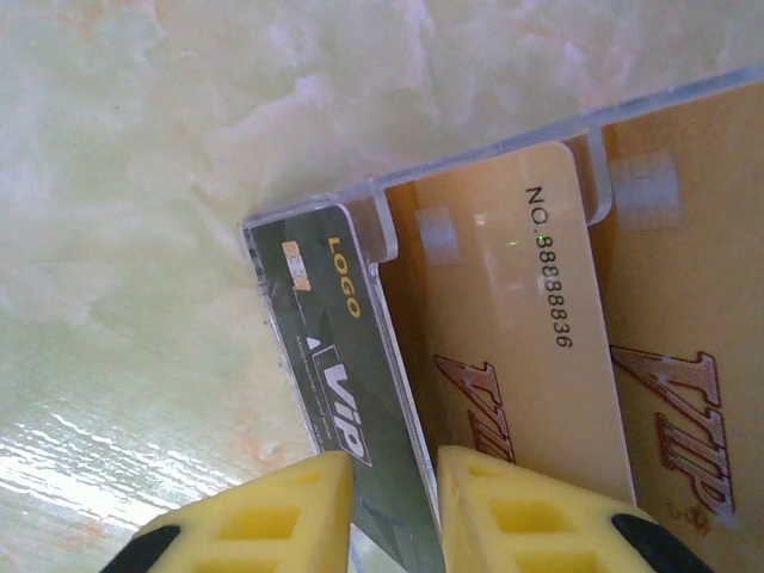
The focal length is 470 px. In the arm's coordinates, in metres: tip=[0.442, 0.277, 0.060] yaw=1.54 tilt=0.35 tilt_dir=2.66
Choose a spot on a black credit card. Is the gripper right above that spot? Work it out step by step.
Black credit card: at (346, 358)
Where the gripper would land: (394, 469)
Gap right in the image ≈ -0.009 m
Gap up in the image ≈ 0.022 m
Image right, in the arm's axes = (cos(yaw), sin(yaw)) = (cos(1.54), sin(1.54)) = (0.031, 1.000)
Image up, in the arm's axes = (-sin(yaw), cos(yaw)) = (-1.000, 0.031)
Move = gap right * image right + gap up * image up = -0.009 * (0.031, 1.000) + 0.022 * (-1.000, 0.031) = (-0.022, -0.008) m
New position = tip + move = (0.442, 0.277) + (-0.022, -0.008) = (0.420, 0.269) m
Distance to move = sqrt((-0.022)^2 + (-0.008)^2) = 0.023 m
Lined up (within 0.02 m)? 0.023 >= 0.02, so no
